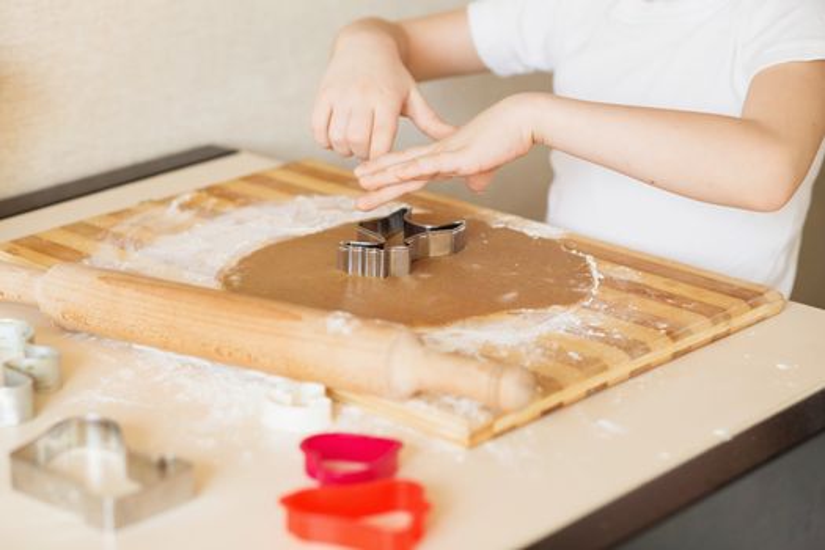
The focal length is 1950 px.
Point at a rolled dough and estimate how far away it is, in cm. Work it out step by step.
Position in the image: (429, 282)
Edge pixels: (222, 278), (590, 278)
Size in pixels = 590 - 222 = 368 px
Physical size ≈ 24.1 cm
Distance = focal length * physical size / size in pixels = 1950 * 24.1 / 368 = 127.7 cm
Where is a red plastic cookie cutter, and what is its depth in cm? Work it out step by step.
Position in the image: (349, 451)
Edge pixels: (305, 456), (396, 458)
Size in pixels = sqrt((396 - 305)^2 + (458 - 456)^2) = 91 px
Physical size ≈ 5.0 cm
Distance = focal length * physical size / size in pixels = 1950 * 5.0 / 91 = 107.1 cm
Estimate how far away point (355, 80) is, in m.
1.44
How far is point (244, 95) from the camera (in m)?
1.67
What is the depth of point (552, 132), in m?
1.32
